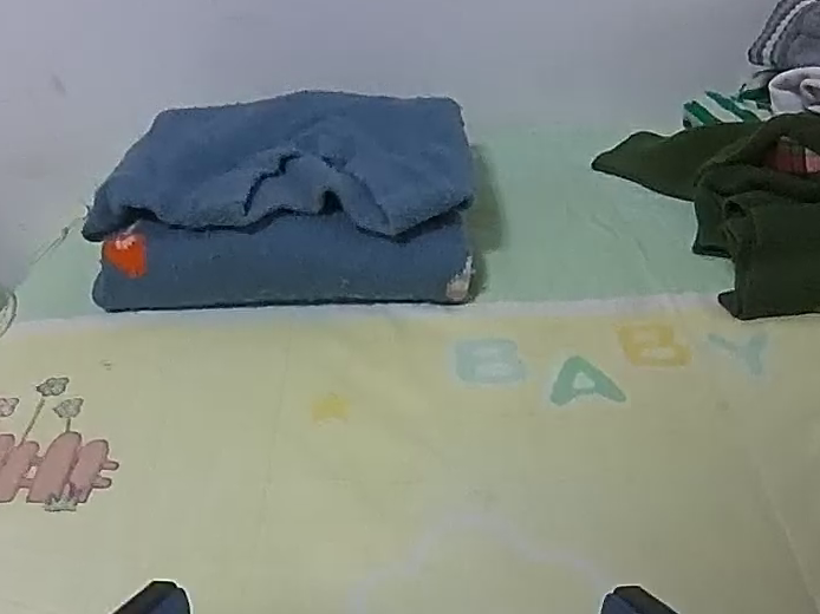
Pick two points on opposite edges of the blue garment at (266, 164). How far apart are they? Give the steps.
Real size ≈ 21.0 cm
Opposite edges: (117, 166), (472, 162)
Apparent size = √((472 − 117)² + (166 − 162)²) = 355 px
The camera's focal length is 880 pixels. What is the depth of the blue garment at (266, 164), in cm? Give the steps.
Distance from the camera = focal length × real size / apparent size = 880 × 21.0 / 355 = 52.1 cm
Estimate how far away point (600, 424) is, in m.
0.386
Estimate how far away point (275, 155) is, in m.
0.484
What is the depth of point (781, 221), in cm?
45.7
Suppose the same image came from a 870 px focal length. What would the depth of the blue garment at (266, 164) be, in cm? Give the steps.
Distance from the camera = focal length × real size / apparent size = 870 × 21.0 / 355 = 51.5 cm
